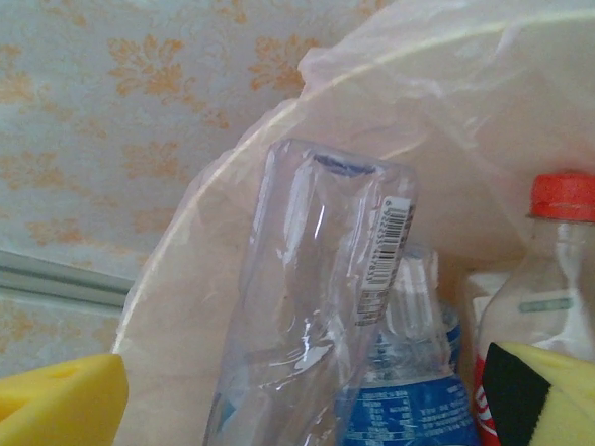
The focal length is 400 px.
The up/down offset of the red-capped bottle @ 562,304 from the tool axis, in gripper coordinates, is 1.2 inches down.
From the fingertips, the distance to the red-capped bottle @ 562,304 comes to 4.9 inches.
